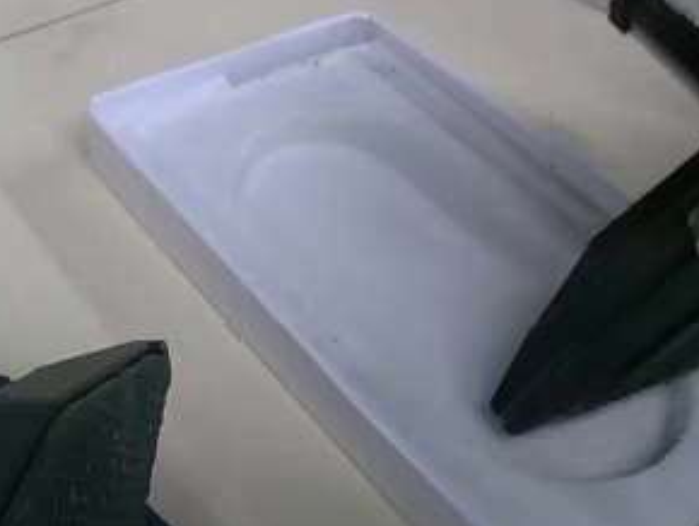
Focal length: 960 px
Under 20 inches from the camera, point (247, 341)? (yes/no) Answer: Yes.
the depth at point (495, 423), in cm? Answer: Roughly 19.3 centimeters.
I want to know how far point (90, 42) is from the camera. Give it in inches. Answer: Roughly 11.4 inches.
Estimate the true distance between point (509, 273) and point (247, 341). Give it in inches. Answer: Roughly 2.6 inches.
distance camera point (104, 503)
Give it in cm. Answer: Roughly 8.4 centimeters.
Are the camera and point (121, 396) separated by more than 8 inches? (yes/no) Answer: No.
